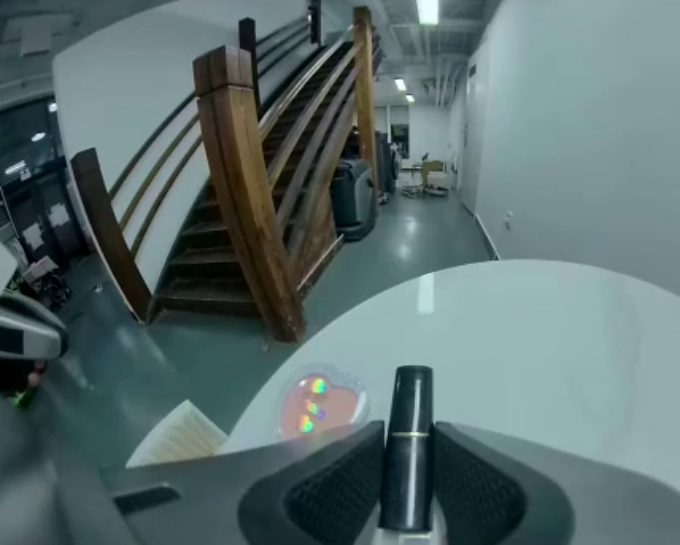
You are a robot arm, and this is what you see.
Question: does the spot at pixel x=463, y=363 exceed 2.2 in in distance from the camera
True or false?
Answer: True.

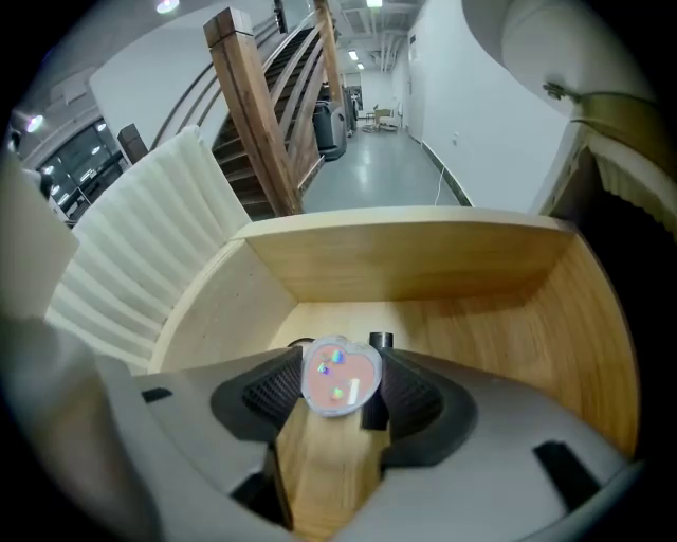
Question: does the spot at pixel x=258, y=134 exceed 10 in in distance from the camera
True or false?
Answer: True.

